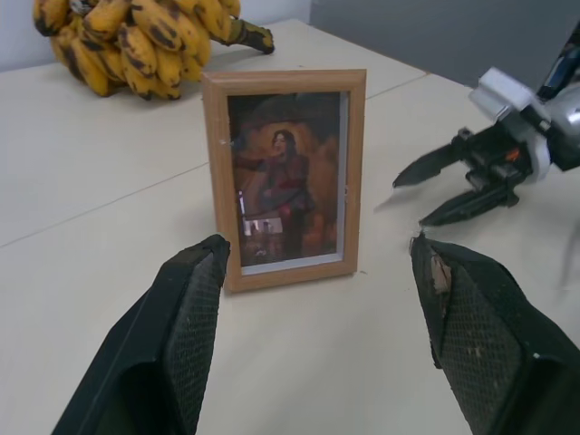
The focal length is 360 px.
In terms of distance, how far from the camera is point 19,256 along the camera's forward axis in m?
0.292

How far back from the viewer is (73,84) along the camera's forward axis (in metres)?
0.523

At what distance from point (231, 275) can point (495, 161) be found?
0.242 m

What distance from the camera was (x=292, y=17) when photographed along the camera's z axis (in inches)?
35.35

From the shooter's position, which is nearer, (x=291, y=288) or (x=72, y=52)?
(x=291, y=288)

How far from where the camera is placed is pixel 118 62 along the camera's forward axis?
465 mm

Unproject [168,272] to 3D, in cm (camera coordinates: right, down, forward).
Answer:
(-2.6, 1.1, 7.6)

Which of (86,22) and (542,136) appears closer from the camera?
(542,136)

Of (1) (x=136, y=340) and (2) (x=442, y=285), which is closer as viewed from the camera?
(1) (x=136, y=340)

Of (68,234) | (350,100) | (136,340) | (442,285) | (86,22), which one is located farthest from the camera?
(86,22)

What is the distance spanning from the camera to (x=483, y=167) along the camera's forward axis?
31.0 centimetres

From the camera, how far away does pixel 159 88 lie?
0.493m

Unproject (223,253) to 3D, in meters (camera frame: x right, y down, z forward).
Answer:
(-0.019, 0.009, 0.104)

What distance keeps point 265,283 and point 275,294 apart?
0.049 feet

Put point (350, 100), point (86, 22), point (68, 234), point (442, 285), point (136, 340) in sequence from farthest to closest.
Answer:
point (86, 22)
point (68, 234)
point (350, 100)
point (442, 285)
point (136, 340)

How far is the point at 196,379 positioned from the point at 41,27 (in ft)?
1.906

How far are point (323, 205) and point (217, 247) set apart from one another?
0.181 m

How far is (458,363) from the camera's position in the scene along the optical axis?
0.255ft

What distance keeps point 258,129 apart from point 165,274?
176 mm

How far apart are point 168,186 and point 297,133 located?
0.603 ft

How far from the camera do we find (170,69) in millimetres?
464

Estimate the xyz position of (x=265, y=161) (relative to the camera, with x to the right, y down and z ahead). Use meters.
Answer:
(-0.016, -0.042, 0.247)

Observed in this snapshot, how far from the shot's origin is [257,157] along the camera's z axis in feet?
0.799
